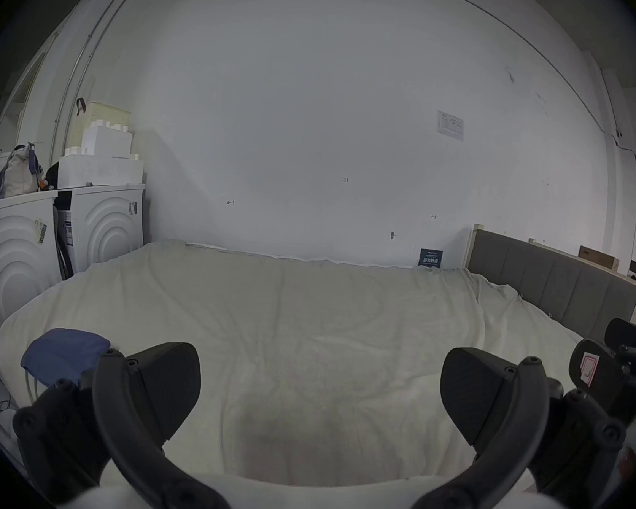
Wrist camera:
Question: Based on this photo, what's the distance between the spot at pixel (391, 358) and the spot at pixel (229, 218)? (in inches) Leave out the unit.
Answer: 43.9

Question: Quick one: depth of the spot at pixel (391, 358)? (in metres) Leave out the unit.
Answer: 0.454

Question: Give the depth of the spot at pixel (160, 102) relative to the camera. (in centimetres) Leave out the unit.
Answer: 96.7

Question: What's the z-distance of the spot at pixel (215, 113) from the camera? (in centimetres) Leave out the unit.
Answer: 103.1

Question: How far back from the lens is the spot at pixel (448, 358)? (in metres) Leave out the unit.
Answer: 0.080

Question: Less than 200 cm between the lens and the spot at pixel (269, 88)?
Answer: yes

